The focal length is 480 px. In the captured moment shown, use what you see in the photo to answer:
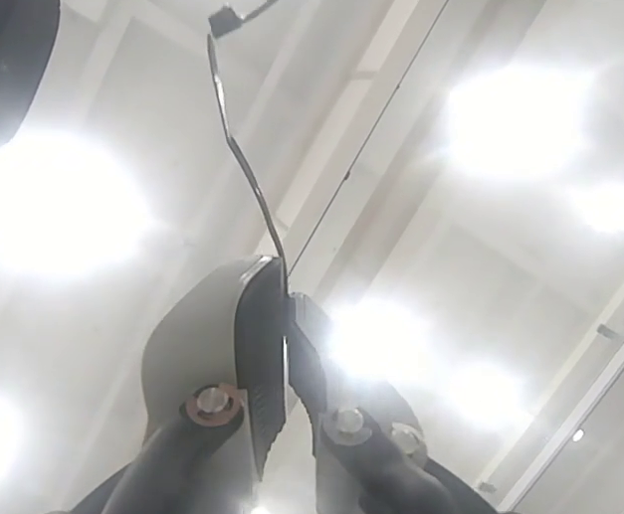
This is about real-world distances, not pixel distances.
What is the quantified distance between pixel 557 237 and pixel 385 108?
1998 mm

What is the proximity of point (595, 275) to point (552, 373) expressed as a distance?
891 millimetres

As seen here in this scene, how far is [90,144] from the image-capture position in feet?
12.278

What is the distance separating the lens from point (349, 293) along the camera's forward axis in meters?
4.897

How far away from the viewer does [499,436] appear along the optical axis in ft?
13.425

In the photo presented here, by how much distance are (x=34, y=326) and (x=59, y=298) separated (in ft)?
1.015

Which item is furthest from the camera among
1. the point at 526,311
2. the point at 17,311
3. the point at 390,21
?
the point at 390,21

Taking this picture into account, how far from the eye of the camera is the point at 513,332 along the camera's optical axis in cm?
417.7

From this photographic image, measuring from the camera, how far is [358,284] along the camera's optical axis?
4.863 m

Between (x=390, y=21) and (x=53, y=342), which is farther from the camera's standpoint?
(x=390, y=21)

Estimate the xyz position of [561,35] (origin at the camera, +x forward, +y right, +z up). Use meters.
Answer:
(4.445, 2.220, 1.969)

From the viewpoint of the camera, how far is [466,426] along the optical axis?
4167 millimetres

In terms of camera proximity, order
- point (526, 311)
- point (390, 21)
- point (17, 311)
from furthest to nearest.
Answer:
point (390, 21) → point (526, 311) → point (17, 311)

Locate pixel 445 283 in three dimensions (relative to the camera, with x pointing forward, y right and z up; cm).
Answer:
(438.7, 120.9, -24.7)

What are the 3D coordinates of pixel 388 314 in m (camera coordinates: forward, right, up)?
(4.490, 0.717, -0.543)

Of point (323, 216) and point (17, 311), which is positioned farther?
point (323, 216)

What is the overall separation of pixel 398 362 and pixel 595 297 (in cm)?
172.3

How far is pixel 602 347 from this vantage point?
3.885m

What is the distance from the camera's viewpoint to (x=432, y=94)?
5.074 metres

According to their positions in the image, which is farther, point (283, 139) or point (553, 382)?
point (283, 139)

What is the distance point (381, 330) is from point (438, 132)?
6.506 feet

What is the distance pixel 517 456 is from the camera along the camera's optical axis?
13.106 feet

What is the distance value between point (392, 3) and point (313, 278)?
2820mm
